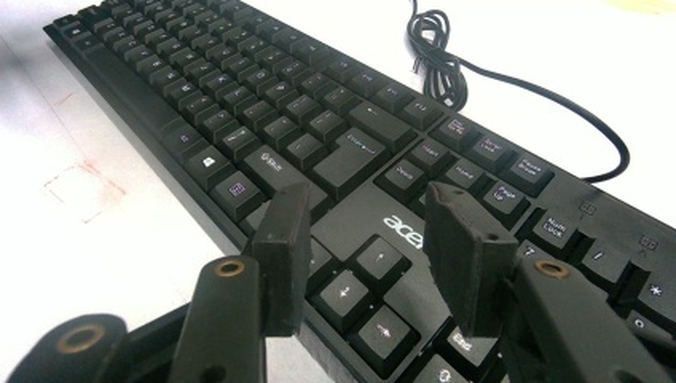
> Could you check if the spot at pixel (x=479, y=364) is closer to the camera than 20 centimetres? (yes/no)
yes
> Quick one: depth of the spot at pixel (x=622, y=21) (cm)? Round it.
28 centimetres
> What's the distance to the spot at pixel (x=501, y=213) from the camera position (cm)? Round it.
14 centimetres
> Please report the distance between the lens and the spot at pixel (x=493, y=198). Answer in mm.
145 millimetres
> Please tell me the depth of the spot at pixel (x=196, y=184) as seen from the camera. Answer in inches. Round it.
6 inches
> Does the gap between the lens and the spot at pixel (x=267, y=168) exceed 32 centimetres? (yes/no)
no
